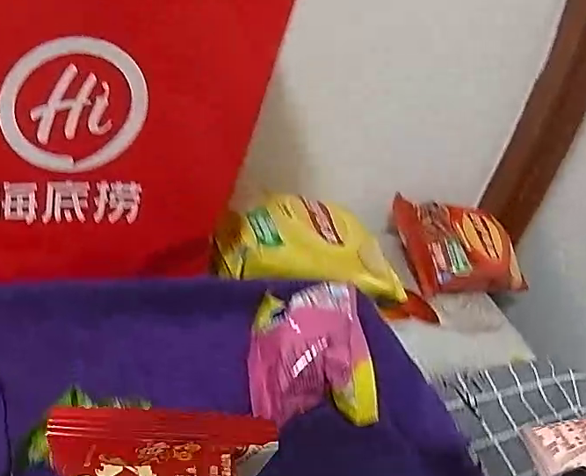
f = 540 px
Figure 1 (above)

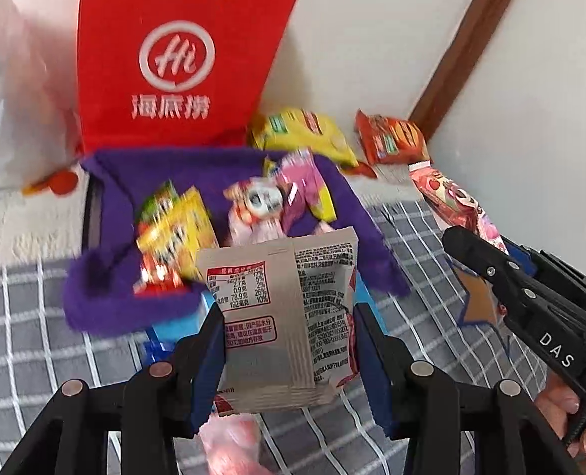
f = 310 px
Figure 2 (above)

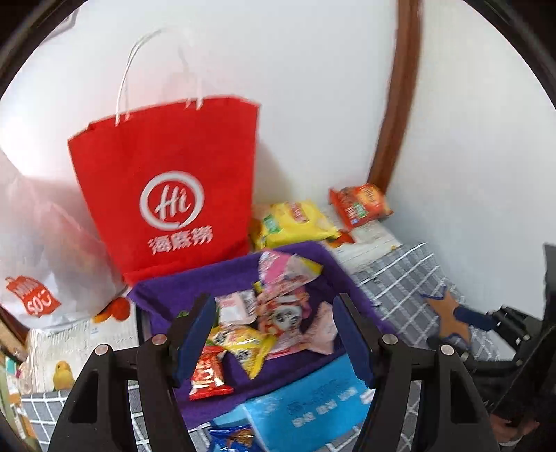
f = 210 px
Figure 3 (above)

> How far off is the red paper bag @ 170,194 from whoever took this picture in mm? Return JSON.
{"answer_mm": 239}
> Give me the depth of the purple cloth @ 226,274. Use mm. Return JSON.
{"answer_mm": 343}
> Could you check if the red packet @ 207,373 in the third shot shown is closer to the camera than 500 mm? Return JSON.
{"answer": true}
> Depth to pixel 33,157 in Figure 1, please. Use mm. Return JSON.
{"answer_mm": 287}
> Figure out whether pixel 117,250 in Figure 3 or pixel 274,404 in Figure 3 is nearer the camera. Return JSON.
{"answer": "pixel 274,404 in Figure 3"}
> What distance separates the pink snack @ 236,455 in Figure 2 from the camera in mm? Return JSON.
{"answer_mm": 194}
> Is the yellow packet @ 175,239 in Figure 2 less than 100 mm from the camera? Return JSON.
{"answer": false}
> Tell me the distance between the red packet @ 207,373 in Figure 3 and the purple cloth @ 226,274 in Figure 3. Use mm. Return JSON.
{"answer_mm": 167}
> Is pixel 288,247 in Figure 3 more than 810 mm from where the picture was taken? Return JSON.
{"answer": false}
